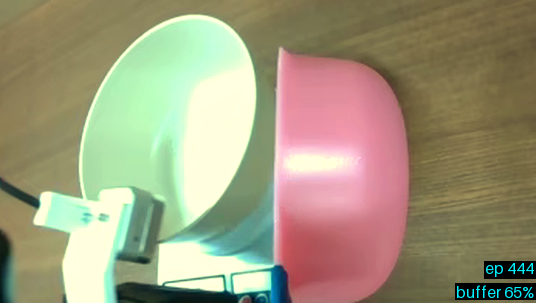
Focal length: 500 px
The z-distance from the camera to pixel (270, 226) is 14.6 inches.
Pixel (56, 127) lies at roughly 24.6 inches from the camera.
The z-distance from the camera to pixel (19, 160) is 25.8 inches.
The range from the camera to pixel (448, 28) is 14.4 inches.
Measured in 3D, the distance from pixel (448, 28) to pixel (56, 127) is 18.5 inches.
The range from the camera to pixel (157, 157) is 16.8 inches.
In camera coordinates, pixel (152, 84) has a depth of 16.4 inches.
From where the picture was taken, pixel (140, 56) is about 15.8 inches away.
